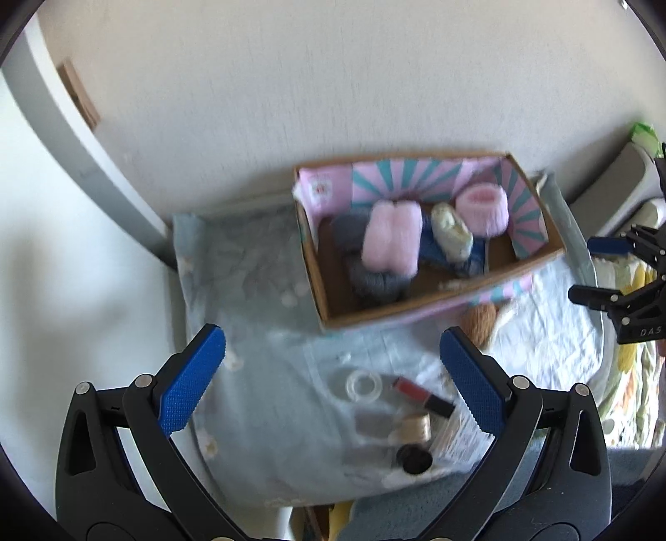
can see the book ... no
textured wall pixel ... <333, 83>
pale floral cloth (x, y) ... <258, 300>
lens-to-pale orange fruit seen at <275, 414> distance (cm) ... not visible
pixel of the black round cap ... <414, 460>
depth to the spot at pixel <218, 401> (cm) ... 26.4
